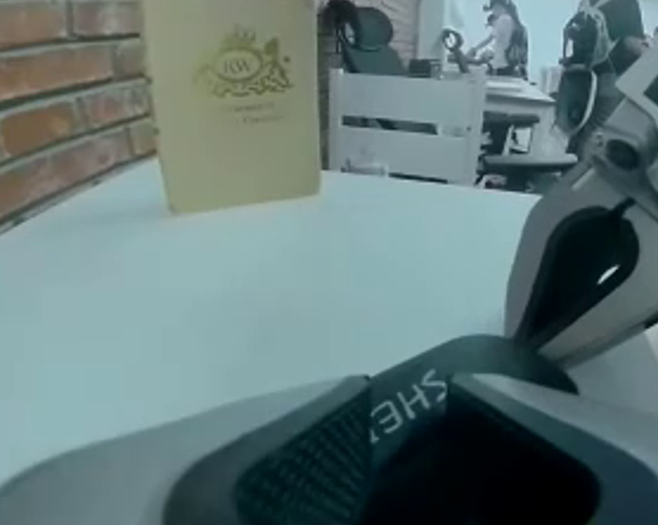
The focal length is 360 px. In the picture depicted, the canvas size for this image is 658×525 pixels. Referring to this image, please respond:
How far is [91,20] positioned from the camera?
1.205 feet

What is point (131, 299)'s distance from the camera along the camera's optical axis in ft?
0.85

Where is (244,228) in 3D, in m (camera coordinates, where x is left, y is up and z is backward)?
(0.079, 0.031, -0.338)

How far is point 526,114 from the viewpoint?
3.844 ft

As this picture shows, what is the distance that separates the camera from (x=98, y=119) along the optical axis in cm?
43.0

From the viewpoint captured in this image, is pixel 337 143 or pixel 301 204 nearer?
pixel 301 204

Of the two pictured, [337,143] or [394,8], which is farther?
[394,8]

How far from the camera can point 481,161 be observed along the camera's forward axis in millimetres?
823

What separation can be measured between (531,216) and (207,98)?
294 millimetres

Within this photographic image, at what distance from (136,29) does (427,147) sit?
0.61m

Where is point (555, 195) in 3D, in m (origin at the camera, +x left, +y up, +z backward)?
(-0.124, 0.035, -0.170)

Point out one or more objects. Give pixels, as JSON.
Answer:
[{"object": "case", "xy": [339, 471]}]

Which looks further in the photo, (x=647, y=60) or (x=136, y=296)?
(x=136, y=296)

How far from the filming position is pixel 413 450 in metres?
0.11

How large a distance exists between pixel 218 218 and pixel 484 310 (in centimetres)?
26.1

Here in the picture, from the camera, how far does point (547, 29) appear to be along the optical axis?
311.8cm

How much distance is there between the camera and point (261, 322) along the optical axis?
0.775 ft

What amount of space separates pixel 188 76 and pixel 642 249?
1.188 ft
